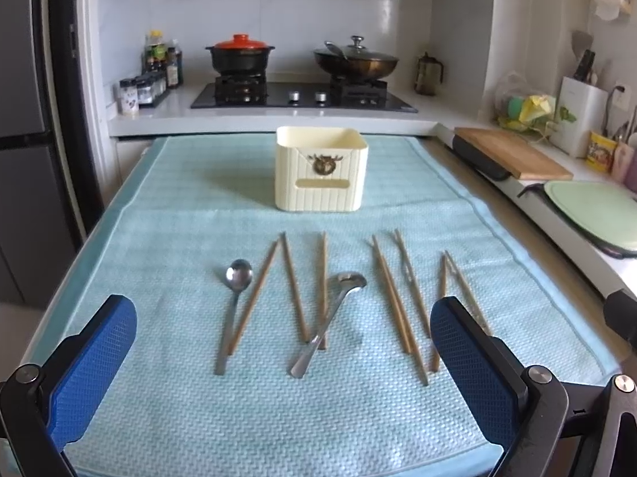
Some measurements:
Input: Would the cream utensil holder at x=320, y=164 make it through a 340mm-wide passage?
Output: yep
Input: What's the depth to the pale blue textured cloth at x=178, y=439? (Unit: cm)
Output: 26.9cm
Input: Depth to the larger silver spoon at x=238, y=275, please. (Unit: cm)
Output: 47.1cm
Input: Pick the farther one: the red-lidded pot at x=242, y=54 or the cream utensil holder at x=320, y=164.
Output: the red-lidded pot
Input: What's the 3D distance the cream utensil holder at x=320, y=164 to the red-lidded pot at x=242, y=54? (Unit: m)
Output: 0.714m
